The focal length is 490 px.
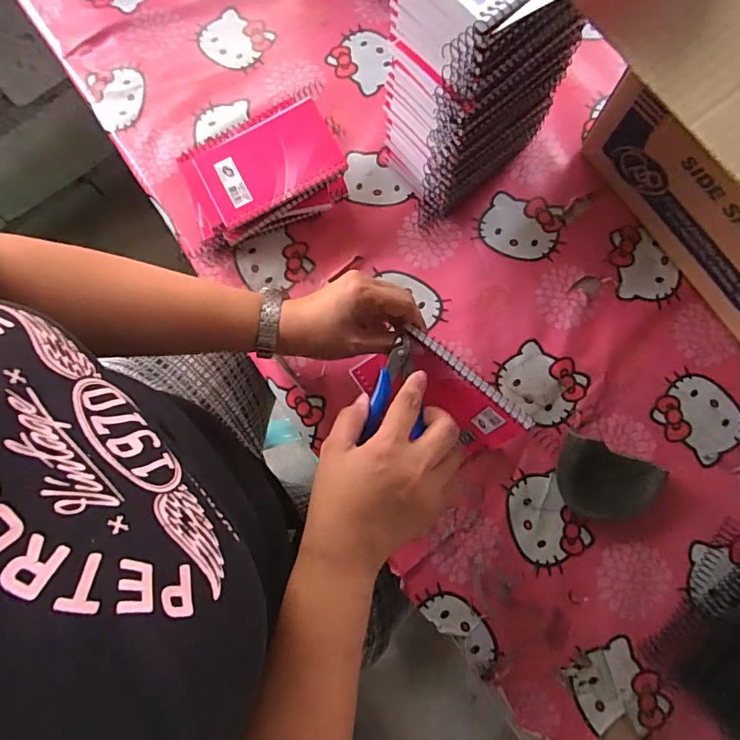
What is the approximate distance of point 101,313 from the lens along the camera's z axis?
0.37 metres

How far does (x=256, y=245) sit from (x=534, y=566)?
1.365ft

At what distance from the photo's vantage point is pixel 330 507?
0.33 m

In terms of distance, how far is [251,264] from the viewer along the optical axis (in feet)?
1.66

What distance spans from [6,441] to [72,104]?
1.10 m

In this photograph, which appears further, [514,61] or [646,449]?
[646,449]

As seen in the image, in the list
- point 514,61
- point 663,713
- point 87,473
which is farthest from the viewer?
point 663,713

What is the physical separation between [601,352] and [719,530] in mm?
190

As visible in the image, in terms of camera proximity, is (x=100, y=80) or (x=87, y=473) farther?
(x=100, y=80)

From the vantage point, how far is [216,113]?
53.7 centimetres

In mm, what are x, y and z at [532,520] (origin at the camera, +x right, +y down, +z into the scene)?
(150, 138, 449)

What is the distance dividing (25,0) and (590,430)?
2.574 feet

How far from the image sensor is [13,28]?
867 millimetres

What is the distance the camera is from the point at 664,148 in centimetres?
43.4

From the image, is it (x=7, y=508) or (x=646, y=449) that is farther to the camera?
(x=646, y=449)

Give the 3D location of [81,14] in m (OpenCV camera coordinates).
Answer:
(-0.338, -0.417, 0.570)

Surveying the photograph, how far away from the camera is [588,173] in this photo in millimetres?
515

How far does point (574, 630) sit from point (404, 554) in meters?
0.16

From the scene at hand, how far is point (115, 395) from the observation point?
0.28m

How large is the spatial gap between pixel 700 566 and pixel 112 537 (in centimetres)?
47.5

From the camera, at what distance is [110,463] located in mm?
243

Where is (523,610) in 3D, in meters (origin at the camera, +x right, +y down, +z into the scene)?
(0.139, 0.217, 0.440)

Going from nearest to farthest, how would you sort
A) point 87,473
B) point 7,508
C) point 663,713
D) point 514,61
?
point 7,508 < point 87,473 < point 514,61 < point 663,713
